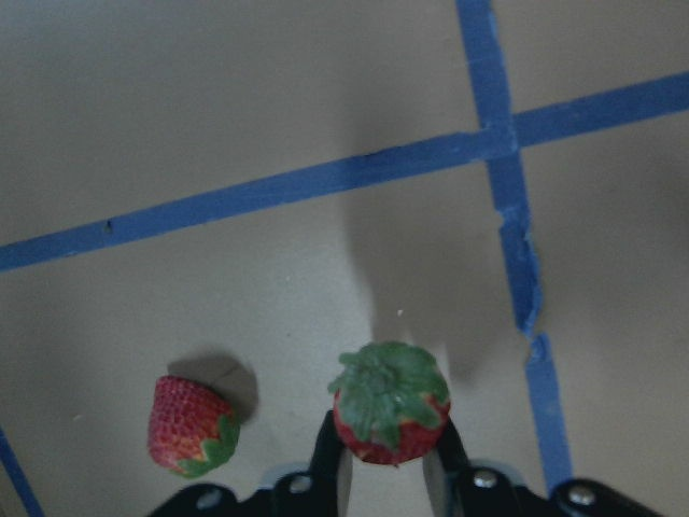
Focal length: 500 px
I'm curious how wide the strawberry is. (Unit: inches) Tell me briefly.
1.3 in or so.
i need the depth for the strawberry
(Unit: inches) Tell me briefly.
Roughly 5.2 in.
